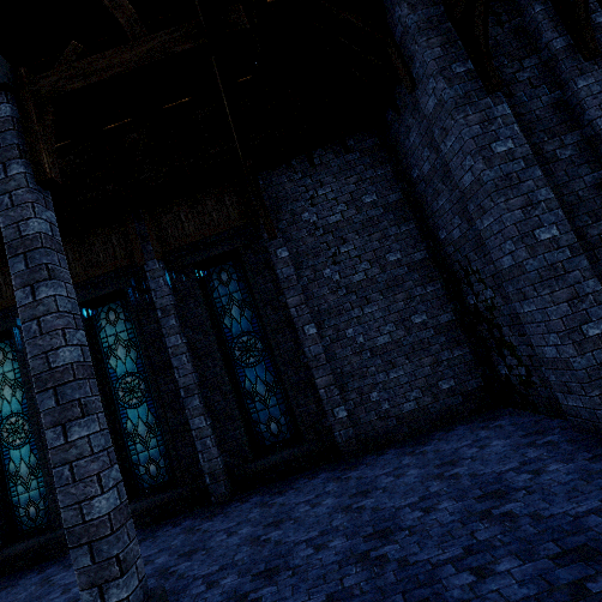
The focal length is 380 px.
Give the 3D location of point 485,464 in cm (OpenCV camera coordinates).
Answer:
(275, 246, 604)

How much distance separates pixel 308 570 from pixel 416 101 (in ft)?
26.6

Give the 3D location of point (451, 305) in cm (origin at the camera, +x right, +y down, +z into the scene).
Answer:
(342, 10, 908)

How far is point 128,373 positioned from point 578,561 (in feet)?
28.7

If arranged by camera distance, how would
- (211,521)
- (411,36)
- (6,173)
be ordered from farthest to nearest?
(211,521), (411,36), (6,173)

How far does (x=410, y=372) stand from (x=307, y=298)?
2852 millimetres

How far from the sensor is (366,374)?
28.9ft

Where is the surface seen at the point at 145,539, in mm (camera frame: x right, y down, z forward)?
(-3183, 4860, 7688)

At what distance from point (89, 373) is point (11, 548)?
7.24m

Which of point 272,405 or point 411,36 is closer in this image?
point 411,36

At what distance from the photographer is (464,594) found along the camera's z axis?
3.51m

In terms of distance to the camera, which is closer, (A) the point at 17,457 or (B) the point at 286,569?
(B) the point at 286,569

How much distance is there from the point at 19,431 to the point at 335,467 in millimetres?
7640

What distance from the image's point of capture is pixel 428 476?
6.26 meters

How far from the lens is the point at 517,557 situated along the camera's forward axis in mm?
3785

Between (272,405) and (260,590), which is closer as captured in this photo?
(260,590)

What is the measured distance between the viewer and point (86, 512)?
3839 mm

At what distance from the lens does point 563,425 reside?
6.59 meters

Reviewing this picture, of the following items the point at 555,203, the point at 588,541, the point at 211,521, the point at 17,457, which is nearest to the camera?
the point at 588,541

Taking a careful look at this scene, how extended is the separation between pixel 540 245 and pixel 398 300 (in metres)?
3.52

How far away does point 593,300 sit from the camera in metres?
5.77

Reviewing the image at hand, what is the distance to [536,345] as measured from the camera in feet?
20.9

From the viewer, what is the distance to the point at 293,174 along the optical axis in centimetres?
954
